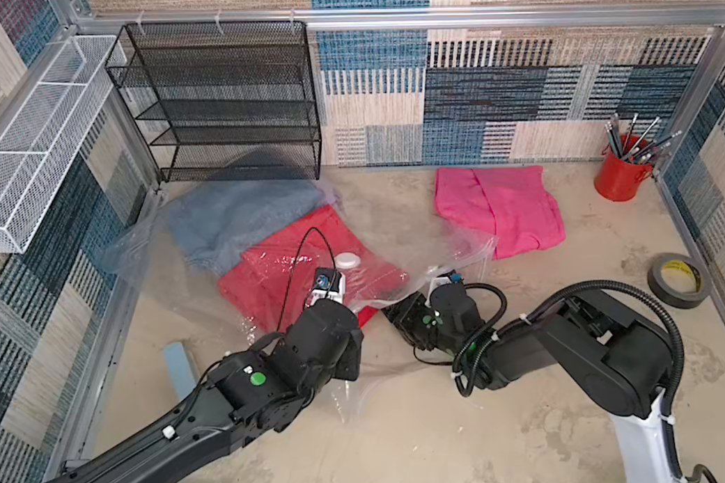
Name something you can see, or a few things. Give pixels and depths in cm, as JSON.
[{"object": "white wire mesh basket", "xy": [6, 200], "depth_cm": 72.4}, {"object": "red pen holder cup", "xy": [627, 161], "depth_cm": 107.3}, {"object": "grey tape roll", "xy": [677, 273], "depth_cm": 103.4}, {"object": "blue denim jeans", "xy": [216, 221], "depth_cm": 105.0}, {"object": "black mesh shelf rack", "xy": [209, 99], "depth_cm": 111.5}]
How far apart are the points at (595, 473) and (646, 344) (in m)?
0.372
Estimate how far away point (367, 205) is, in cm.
112.0
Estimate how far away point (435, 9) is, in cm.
96.7
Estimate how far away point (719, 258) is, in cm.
106.1
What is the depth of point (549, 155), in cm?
126.3
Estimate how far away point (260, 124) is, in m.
1.161
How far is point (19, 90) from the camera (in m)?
0.810
